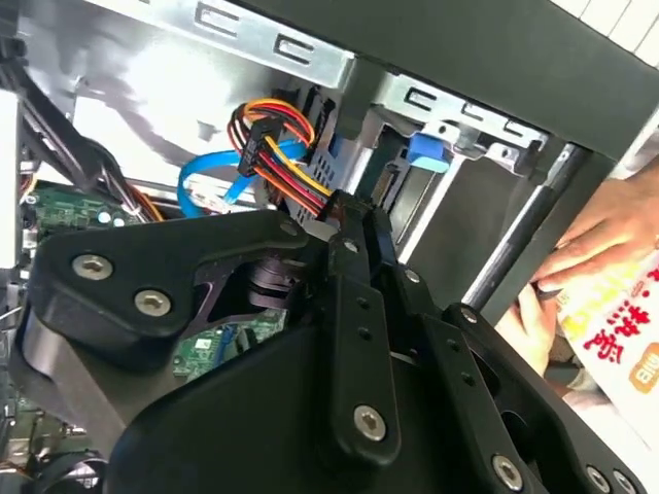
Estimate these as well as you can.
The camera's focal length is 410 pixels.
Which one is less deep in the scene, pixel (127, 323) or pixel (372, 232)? Pixel (127, 323).
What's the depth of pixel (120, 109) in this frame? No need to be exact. 0.26 m.
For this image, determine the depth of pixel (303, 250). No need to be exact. 0.11 m.
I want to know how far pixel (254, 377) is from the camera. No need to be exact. 0.07 m.
